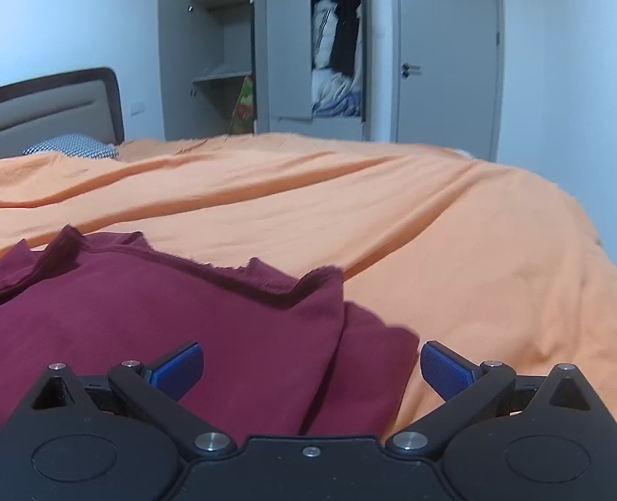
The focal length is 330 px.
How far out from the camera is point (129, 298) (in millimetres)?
265

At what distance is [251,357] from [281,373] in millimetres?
26

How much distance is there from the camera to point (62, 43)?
1472 mm

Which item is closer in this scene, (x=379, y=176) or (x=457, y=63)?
(x=379, y=176)

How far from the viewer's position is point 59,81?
1.422 meters

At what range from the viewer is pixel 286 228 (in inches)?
17.48

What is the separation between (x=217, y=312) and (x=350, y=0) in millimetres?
3012

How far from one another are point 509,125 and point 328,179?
2.455 m

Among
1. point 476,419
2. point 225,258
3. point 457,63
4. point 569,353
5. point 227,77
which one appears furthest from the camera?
point 227,77

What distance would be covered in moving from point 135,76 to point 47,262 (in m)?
2.653

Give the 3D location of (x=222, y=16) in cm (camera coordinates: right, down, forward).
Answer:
(-93.9, -254.2, 294.0)

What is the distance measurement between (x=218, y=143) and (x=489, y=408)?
5.689 ft

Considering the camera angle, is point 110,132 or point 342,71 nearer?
point 110,132

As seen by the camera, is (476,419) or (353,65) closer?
(476,419)

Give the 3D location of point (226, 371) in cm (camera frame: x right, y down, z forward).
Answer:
(-5.6, 8.2, 21.5)

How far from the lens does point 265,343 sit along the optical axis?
239mm

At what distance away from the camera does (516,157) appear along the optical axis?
2.353 meters

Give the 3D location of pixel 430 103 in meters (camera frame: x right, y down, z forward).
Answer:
(0.968, -1.185, 2.403)

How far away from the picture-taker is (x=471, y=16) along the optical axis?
193.8 centimetres

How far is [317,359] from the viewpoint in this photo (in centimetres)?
22.2

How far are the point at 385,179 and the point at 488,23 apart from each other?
246.3 centimetres

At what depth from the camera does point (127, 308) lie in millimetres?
253

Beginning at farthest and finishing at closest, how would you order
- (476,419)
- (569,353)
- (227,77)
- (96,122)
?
(227,77)
(96,122)
(569,353)
(476,419)
